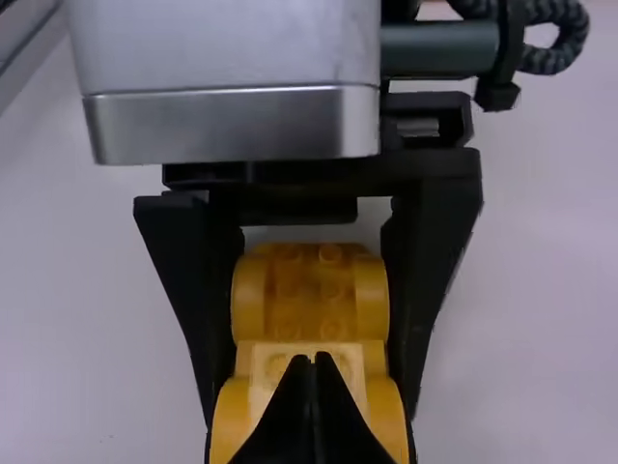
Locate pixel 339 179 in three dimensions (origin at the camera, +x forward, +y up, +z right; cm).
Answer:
(10.2, 1.5, 0.8)

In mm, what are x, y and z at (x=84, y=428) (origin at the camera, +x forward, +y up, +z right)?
(138, -71, -83)

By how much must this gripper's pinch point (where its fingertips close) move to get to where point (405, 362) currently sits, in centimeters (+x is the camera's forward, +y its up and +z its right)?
(2.1, -0.4, 2.9)

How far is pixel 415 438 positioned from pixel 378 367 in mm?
40

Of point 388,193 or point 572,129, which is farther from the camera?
point 572,129

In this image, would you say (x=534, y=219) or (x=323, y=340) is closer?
(x=323, y=340)

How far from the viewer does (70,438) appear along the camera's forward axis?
0.136m

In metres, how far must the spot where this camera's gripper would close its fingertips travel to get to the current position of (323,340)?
0.022

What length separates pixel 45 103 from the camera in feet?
0.863

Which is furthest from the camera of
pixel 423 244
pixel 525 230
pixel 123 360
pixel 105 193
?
pixel 105 193

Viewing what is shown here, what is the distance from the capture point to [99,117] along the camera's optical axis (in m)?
0.049

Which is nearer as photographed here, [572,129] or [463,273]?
[463,273]

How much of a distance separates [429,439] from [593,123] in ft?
0.690

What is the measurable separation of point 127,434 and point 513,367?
5.73 inches

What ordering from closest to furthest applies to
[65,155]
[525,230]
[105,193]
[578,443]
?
[578,443], [525,230], [105,193], [65,155]

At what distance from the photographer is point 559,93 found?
24.3 centimetres

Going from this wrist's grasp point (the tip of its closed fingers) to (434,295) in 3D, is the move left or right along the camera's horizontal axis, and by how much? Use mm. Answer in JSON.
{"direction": "right", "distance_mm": 35}

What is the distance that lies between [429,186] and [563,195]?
0.447 ft

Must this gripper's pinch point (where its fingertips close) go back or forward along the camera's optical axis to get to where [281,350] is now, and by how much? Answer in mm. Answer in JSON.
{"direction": "forward", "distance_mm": 20}

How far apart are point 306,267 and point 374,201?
81mm

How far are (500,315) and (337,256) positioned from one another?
0.080m

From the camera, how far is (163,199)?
10.4 centimetres

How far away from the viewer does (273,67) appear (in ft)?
0.153

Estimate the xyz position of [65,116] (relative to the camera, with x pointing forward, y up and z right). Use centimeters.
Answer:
(25.4, 8.1, -16.6)

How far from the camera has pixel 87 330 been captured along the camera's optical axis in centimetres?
16.1

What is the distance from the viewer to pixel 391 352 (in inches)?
4.80

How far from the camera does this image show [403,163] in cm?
10.0
